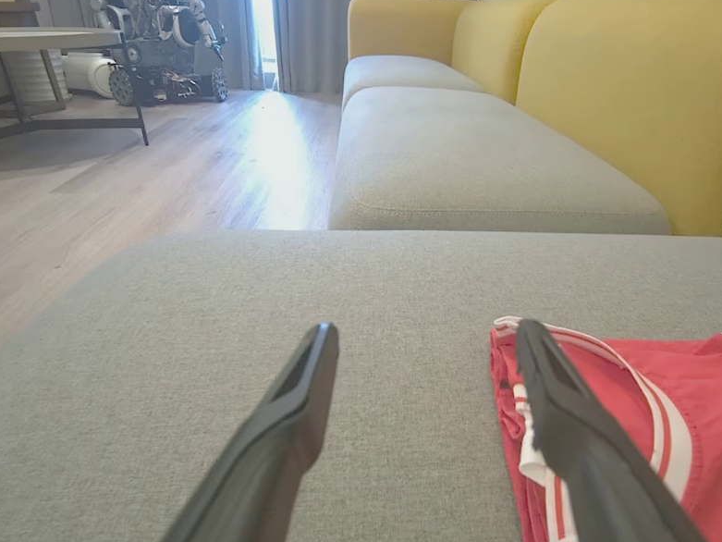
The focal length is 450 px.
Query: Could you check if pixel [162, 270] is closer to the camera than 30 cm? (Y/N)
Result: N
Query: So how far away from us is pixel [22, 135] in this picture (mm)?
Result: Close to 2327 mm.
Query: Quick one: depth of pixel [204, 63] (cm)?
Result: It's 323.0 cm away.
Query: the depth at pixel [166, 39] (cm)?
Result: About 311.8 cm.
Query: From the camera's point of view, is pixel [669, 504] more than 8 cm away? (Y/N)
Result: N
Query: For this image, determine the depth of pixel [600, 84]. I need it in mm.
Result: Around 1002 mm.
